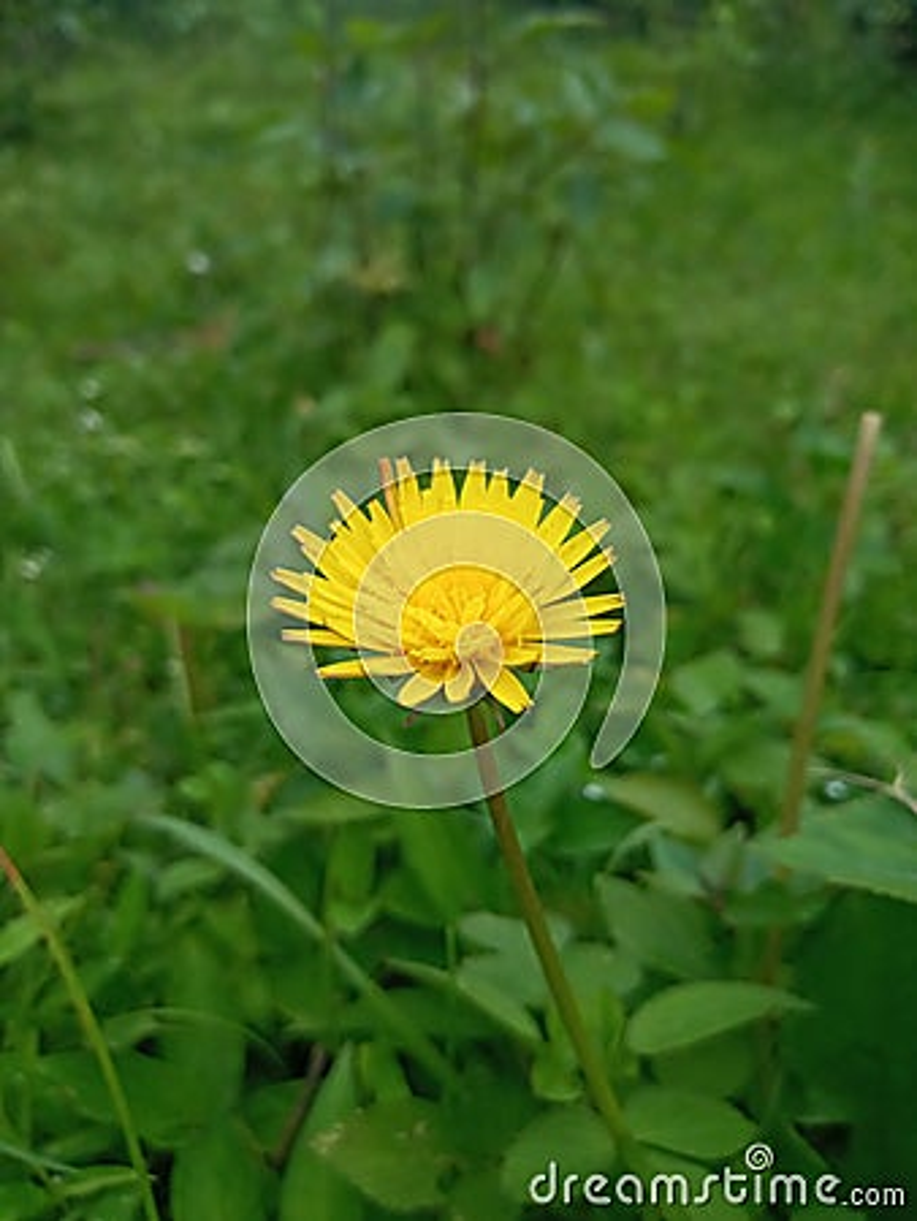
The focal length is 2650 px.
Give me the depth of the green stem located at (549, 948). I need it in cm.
26.4
